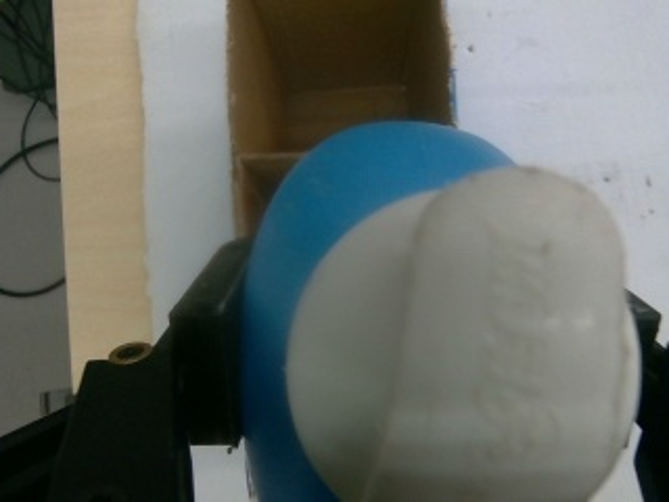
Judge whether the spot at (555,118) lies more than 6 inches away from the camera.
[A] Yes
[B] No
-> A
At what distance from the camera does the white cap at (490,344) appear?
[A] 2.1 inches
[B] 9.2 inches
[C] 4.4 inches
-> A
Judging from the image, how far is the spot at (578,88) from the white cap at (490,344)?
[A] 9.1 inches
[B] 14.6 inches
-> B
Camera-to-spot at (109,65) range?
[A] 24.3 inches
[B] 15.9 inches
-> B
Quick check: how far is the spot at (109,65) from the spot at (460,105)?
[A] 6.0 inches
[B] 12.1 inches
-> B
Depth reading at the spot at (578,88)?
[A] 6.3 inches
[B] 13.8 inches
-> B
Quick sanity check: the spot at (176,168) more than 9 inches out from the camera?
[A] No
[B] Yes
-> B
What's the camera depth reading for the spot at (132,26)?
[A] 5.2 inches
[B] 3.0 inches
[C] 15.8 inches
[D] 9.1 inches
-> C
